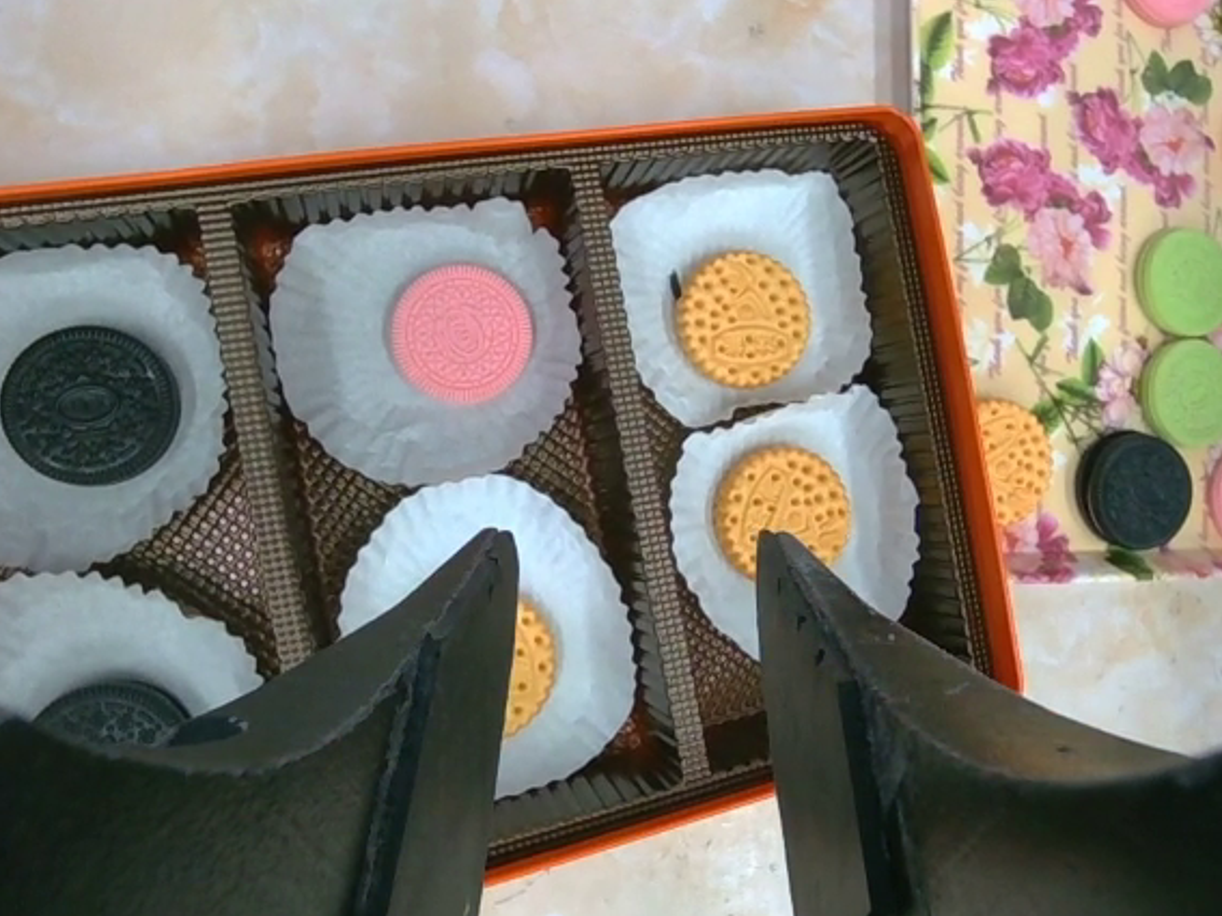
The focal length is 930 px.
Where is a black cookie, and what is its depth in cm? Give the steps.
Pixel: (89, 406)
Edge pixels: (89, 328), (89, 486)
Apparent span = 486 - 328 = 158 px
True span ≈ 4.4 cm
Distance from the camera = focal length × true span / apparent span = 930 × 4.4 / 158 = 25.9 cm
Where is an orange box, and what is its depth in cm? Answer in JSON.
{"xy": [356, 389], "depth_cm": 28.8}
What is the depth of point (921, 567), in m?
0.320
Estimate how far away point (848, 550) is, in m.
0.329
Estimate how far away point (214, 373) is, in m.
0.269
